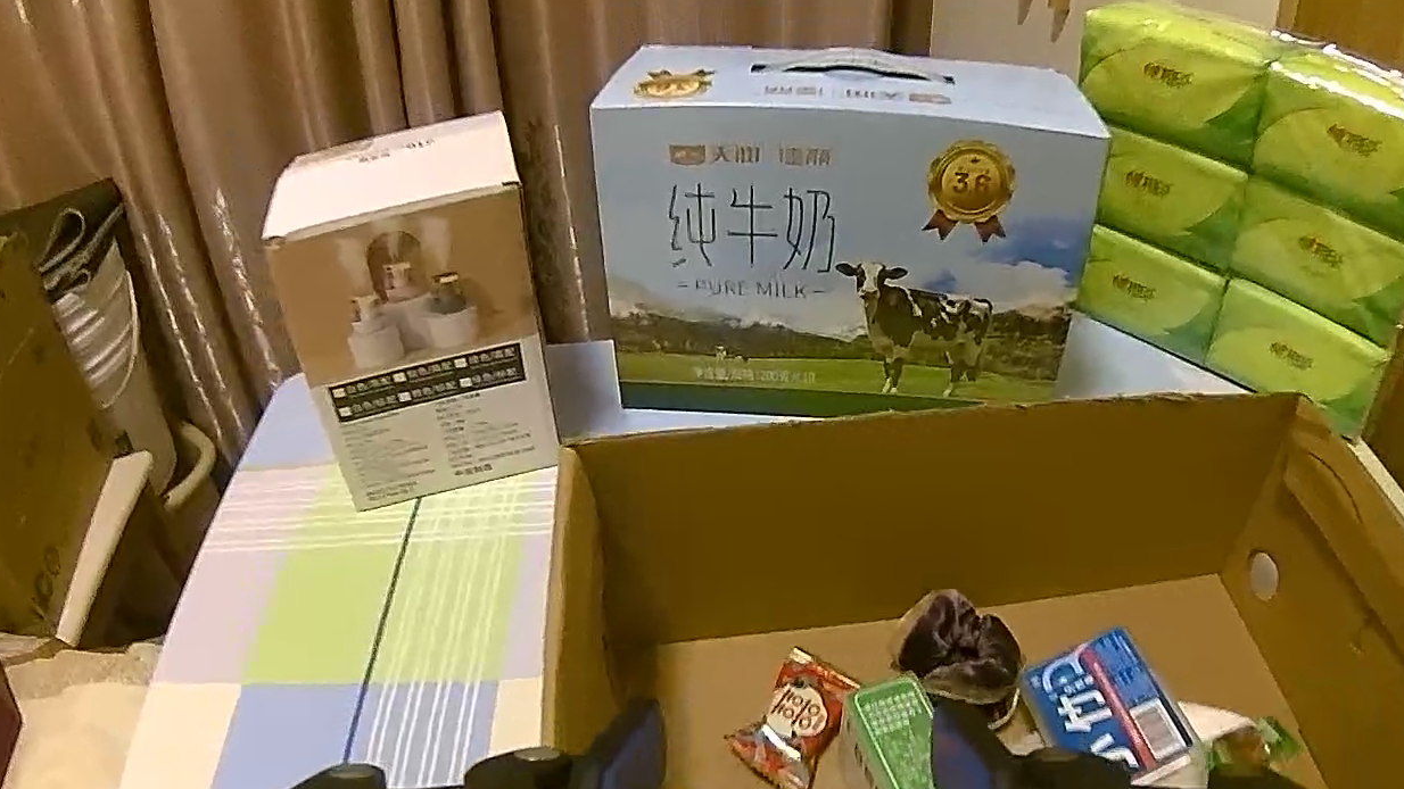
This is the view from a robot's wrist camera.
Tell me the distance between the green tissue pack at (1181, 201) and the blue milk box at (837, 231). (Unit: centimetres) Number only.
26
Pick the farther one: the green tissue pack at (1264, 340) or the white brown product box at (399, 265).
green tissue pack
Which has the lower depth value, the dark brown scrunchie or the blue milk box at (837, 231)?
dark brown scrunchie
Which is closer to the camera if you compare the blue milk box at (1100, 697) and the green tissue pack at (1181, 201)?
blue milk box
